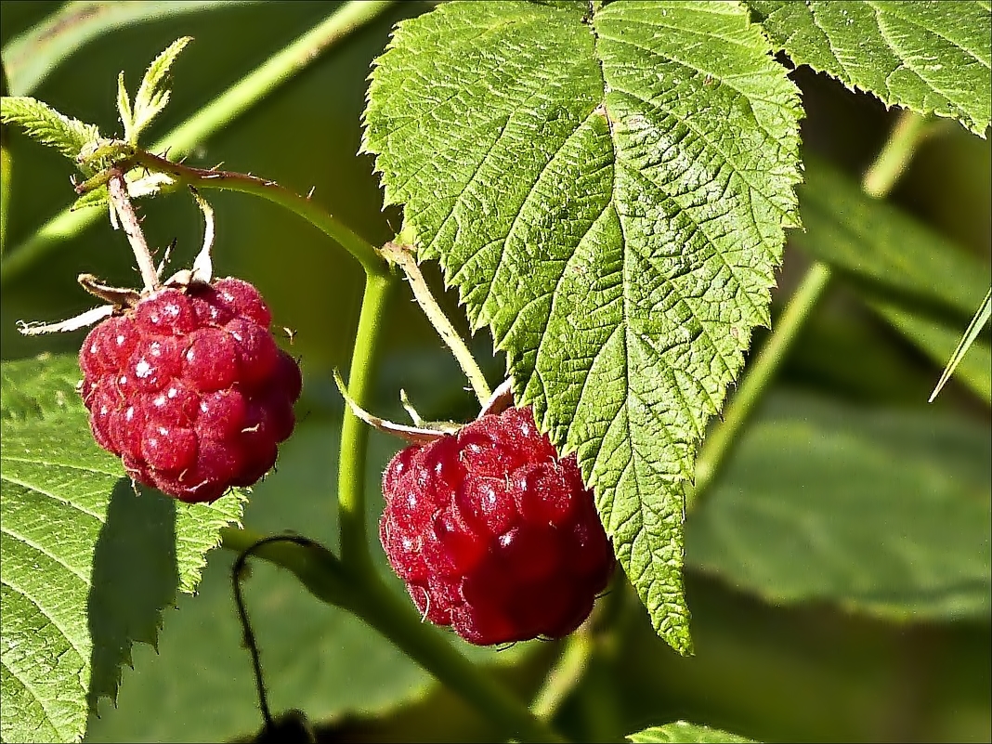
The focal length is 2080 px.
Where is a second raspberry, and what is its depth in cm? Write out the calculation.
Location: (190, 389)
Endpoints: (139, 302), (250, 484)
Size in pixels = sqrt((250 - 139)**2 + (484 - 302)**2) = 213 px
Real size ~ 1.4 cm
Distance from the camera = focal length * real size / size in pixels = 2080 * 1.4 / 213 = 13.7 cm
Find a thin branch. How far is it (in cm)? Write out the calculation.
Location: (439, 318)
Endpoints: (392, 244), (487, 398)
Size in pixels = sqrt((487 - 392)**2 + (398 - 244)**2) = 181 px
Real size ~ 1.3 cm
Distance from the camera = focal length * real size / size in pixels = 2080 * 1.3 / 181 = 14.9 cm
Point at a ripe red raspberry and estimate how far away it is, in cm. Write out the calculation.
Location: (494, 533)
Endpoints: (412, 446), (581, 620)
Size in pixels = sqrt((581 - 412)**2 + (620 - 446)**2) = 243 px
Real size ~ 1.7 cm
Distance from the camera = focal length * real size / size in pixels = 2080 * 1.7 / 243 = 14.6 cm
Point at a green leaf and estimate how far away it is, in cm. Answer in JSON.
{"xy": [154, 90], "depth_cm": 13.7}
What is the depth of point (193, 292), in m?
0.139
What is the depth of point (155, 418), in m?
0.138
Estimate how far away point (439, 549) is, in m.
0.145
